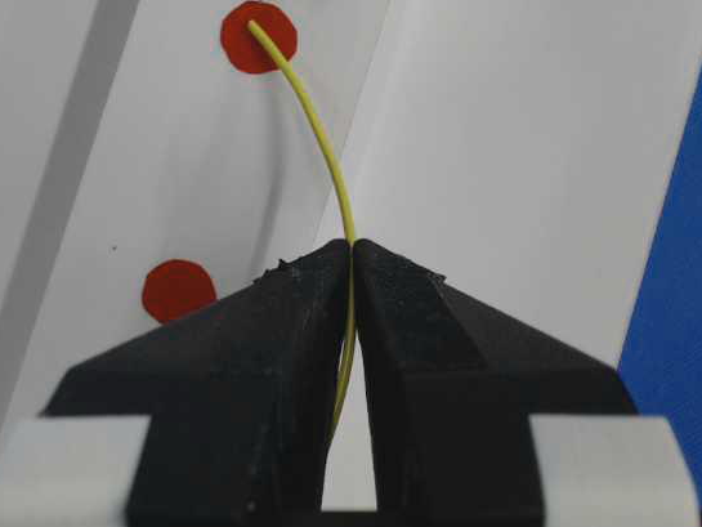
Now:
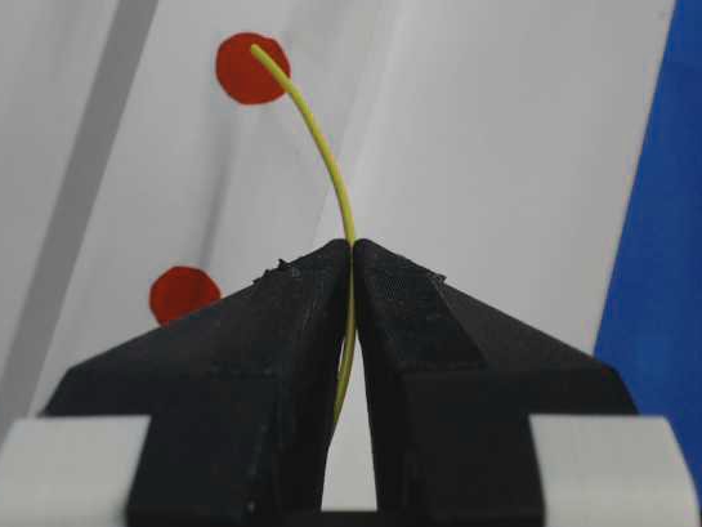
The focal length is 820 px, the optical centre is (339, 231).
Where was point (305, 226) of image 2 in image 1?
out of view
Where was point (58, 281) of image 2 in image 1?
[120, 27]
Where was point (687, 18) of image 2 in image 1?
out of view
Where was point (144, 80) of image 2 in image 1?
out of view
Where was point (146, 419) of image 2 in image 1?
on the gripper
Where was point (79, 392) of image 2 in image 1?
on the gripper
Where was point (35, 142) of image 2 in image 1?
out of view
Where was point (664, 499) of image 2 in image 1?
on the gripper
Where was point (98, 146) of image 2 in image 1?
out of view
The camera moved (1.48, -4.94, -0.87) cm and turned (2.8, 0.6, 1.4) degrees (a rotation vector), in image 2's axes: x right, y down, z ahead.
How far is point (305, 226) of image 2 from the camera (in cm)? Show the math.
In image 1: out of view, so can't triangulate
Depth by eye ≈ 19.5 cm
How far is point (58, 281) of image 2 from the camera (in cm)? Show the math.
In image 1: (120, 27)
Lens distortion: small
Corrected for the turn = (120, 27) rotated by (-2.8, -0.6, -1.4) degrees = (109, 74)
Disparity in y = 74 - 281 = -207 px
Pixels from centre = 74 - 231 = -157 px
Depth = (focal length × move down - pixels from centre × move ahead) / disparity = (820 × (-4.94) - (-157) × (-0.87)) / (-207) = (-4050.8 - 136.59) / (-207) = -4187.39 / (-207) = 20.2 cm
